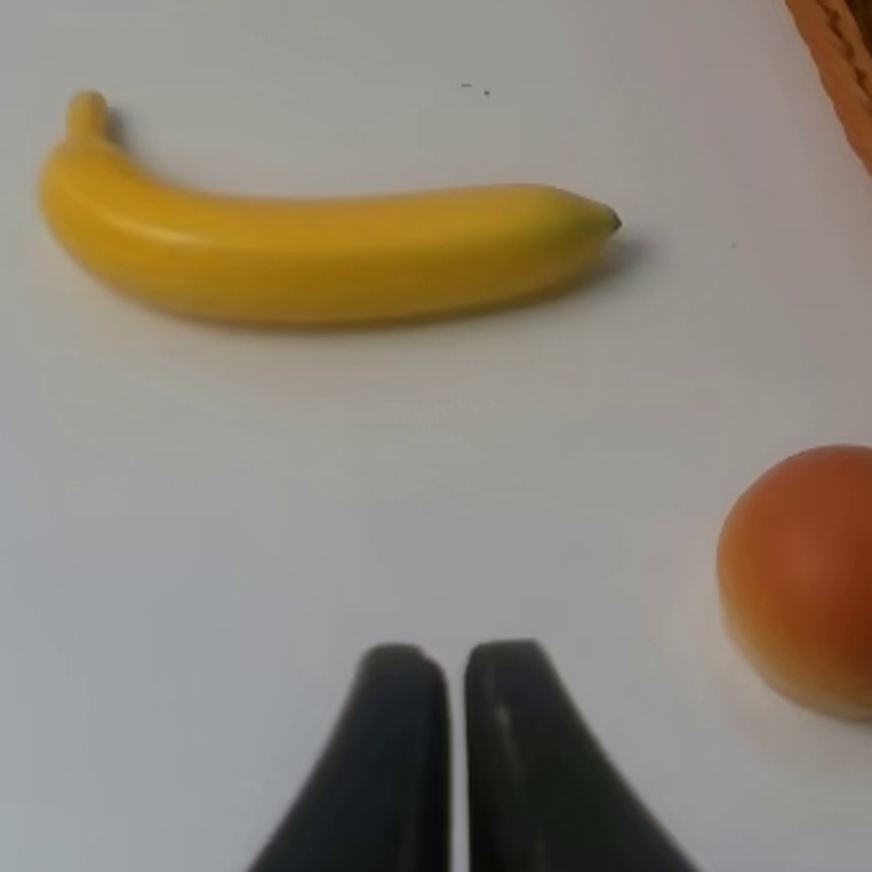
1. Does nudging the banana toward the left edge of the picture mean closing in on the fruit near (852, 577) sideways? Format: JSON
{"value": "no"}
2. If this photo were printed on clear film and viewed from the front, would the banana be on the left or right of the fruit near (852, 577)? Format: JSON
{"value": "left"}
